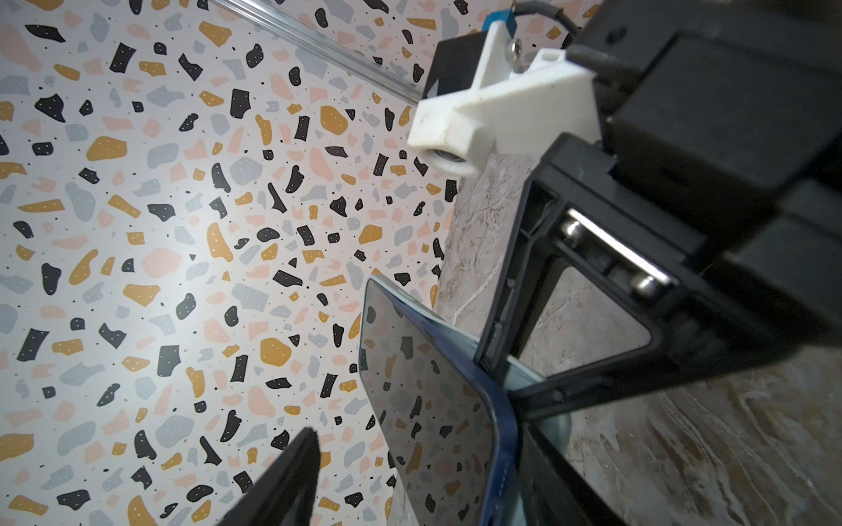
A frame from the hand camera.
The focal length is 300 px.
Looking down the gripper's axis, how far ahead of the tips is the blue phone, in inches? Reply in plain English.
The along-axis distance from the fingertips to the blue phone works out to 0.6 in.
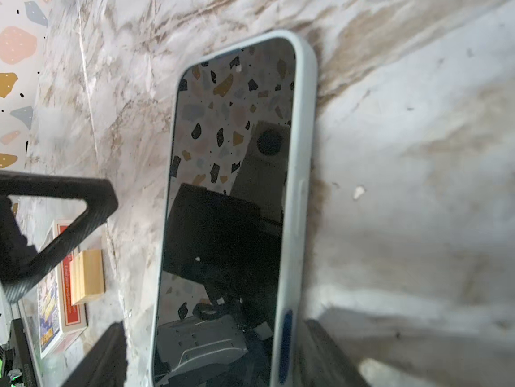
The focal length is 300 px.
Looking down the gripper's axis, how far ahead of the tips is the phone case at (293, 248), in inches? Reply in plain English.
The along-axis distance from the fingertips to the phone case works out to 0.5 in.
